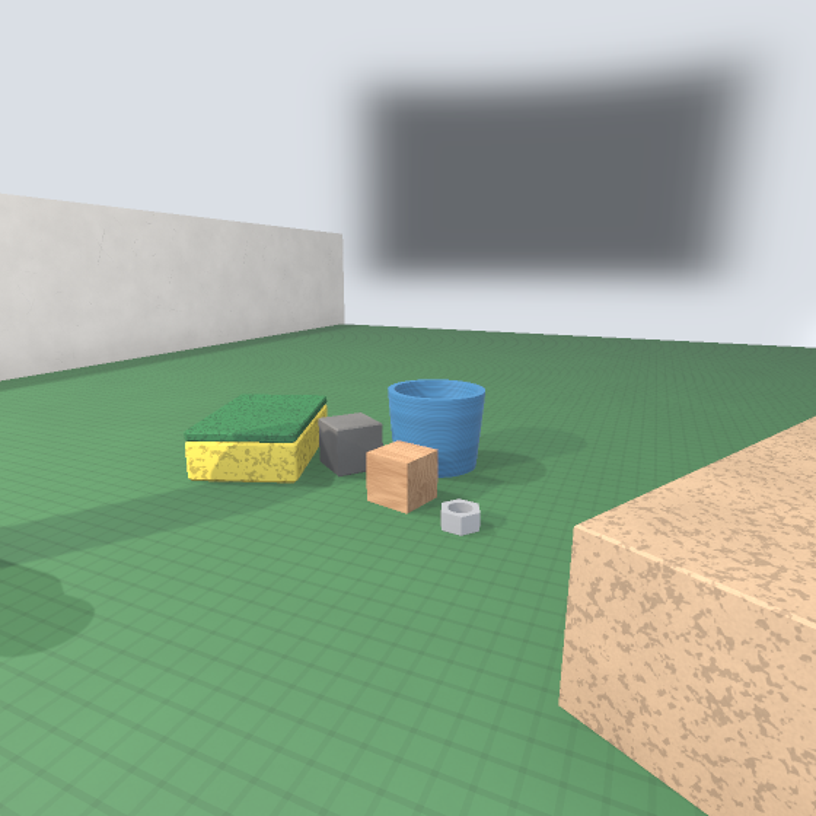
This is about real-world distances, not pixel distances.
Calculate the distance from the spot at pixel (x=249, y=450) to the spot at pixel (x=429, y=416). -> 11 cm
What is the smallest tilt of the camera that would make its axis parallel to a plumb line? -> 76°
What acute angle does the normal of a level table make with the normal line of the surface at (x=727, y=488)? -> 0°
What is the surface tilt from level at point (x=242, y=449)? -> 86°
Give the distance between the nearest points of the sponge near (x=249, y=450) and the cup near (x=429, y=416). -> 5 cm
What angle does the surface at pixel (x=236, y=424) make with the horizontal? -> 0°
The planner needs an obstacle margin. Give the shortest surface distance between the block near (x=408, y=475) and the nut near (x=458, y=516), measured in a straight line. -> 2 cm
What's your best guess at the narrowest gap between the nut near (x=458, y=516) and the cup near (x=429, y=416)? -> 6 cm
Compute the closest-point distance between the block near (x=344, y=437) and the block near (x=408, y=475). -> 3 cm
